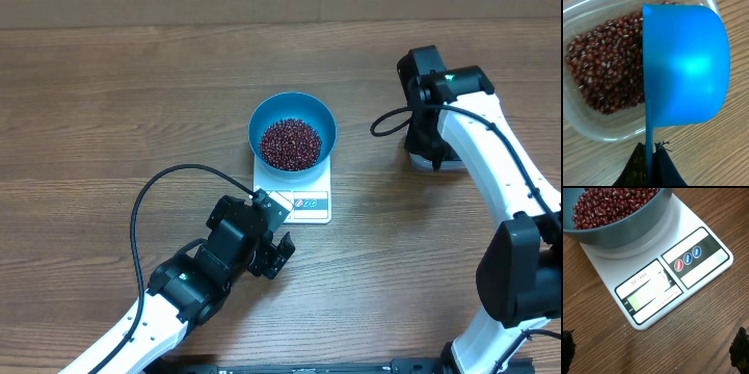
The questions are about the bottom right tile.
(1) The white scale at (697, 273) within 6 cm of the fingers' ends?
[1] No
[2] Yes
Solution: 1
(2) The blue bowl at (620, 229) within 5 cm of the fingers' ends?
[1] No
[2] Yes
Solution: 1
